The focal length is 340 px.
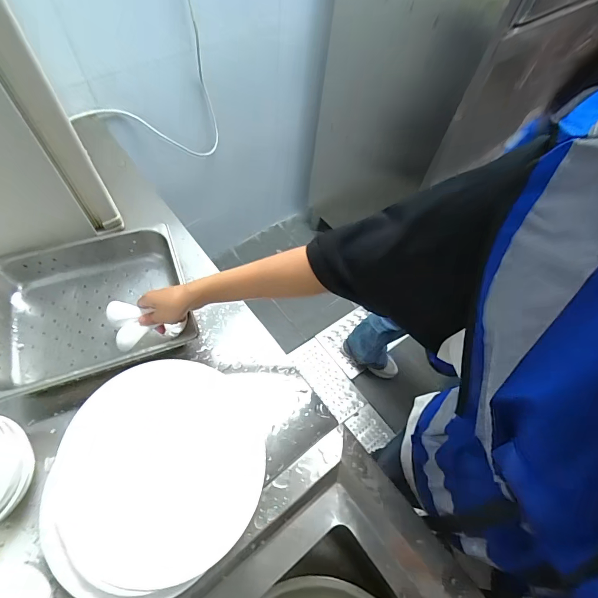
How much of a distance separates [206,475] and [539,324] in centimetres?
44.5

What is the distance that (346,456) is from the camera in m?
0.513

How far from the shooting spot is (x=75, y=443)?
42.3cm

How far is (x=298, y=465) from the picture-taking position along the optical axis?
501 mm

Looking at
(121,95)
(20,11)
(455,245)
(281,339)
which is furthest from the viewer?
(281,339)

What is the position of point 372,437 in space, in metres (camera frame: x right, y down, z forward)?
(0.280, 0.536, 1.291)

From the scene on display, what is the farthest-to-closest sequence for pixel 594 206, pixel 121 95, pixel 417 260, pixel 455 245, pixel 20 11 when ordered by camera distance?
pixel 121 95 → pixel 20 11 → pixel 417 260 → pixel 455 245 → pixel 594 206

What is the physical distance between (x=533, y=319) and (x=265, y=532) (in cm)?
43.5

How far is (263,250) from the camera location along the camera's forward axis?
1.706 meters

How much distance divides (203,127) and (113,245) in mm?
721

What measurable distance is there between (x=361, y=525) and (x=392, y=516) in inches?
1.81

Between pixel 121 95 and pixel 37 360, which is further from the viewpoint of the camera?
pixel 121 95

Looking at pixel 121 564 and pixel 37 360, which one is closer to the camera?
pixel 121 564

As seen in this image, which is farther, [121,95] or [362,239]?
[121,95]

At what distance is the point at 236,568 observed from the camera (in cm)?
44.0

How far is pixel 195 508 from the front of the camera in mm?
439

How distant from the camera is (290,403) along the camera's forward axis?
554 mm

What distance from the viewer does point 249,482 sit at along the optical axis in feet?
1.567

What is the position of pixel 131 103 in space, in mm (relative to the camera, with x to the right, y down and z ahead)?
(-497, -575, 998)

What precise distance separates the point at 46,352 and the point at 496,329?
0.644 m

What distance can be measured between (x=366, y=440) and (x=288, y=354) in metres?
0.451

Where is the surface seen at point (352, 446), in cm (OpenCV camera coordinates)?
(8.4, 23.3, 52.5)

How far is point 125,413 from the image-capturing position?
45.5 cm
